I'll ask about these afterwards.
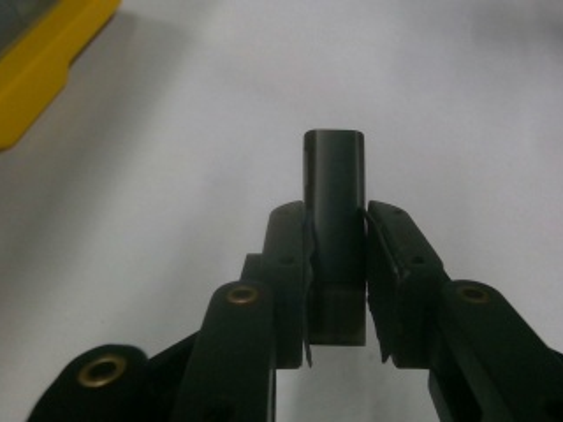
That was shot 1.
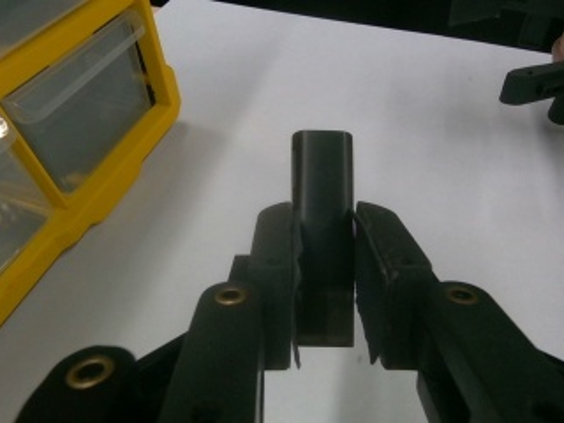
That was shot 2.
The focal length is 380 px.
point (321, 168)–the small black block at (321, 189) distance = 0.6 centimeters
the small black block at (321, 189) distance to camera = 9.7 centimeters
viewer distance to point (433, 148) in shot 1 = 21.5 centimeters
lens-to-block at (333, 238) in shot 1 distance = 9.3 centimeters
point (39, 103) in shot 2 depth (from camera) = 20.5 centimeters
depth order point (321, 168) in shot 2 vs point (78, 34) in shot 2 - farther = Point (78, 34) in shot 2
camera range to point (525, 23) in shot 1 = 28.0 centimeters
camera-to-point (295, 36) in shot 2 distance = 44.8 centimeters
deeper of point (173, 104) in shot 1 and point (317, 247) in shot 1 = Point (173, 104) in shot 1
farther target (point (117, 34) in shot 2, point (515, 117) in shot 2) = Point (515, 117) in shot 2
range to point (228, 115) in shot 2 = 35.4 centimeters
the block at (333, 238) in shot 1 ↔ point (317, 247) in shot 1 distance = 0.4 centimeters
